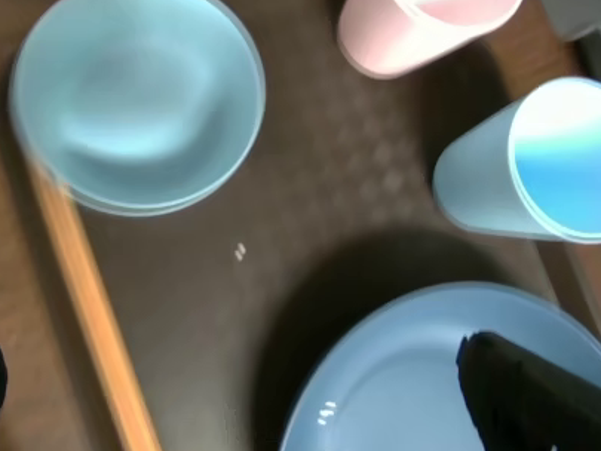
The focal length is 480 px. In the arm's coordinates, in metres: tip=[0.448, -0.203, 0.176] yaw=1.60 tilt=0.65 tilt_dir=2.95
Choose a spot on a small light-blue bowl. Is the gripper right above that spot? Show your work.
Small light-blue bowl: pixel (138, 89)
Going straight down, the gripper lands at: (180, 303)
Gap right in the image ~ -0.027 m
Gap up in the image ~ 0.122 m
Image right, in the arm's axes = (cos(yaw), sin(yaw)) = (cos(1.60), sin(1.60)) = (-0.029, 1.000)
Image up, in the arm's axes = (-sin(yaw), cos(yaw)) = (-1.000, -0.029)
Move = gap right * image right + gap up * image up = -0.027 * (-0.029, 1.000) + 0.122 * (-1.000, -0.029) = (-0.121, -0.031) m
New position = tip + move = (0.448, -0.203) + (-0.121, -0.031) = (0.327, -0.234) m
Length of the move = sqrt((-0.121)**2 + (-0.031)**2) = 0.125 m
Lined up (within 0.02 m)? 0.125 >= 0.02, so no
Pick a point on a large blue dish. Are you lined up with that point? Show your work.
Large blue dish: pixel (380, 405)
Going straight down, the gripper lands at: (180, 303)
Gap right in the image ~ 0.113 m
Gap up in the image ~ -0.057 m
Image right, in the arm's axes = (cos(yaw), sin(yaw)) = (cos(1.60), sin(1.60)) = (-0.029, 1.000)
Image up, in the arm's axes = (-sin(yaw), cos(yaw)) = (-1.000, -0.029)
Move = gap right * image right + gap up * image up = 0.113 * (-0.029, 1.000) + (-0.057) * (-1.000, -0.029) = (0.054, 0.115) m
New position = tip + move = (0.448, -0.203) + (0.054, 0.115) = (0.502, -0.088) m
Length of the move = sqrt(0.054**2 + 0.115**2) = 0.127 m
Lined up (within 0.02 m)? 0.127 >= 0.02, so no
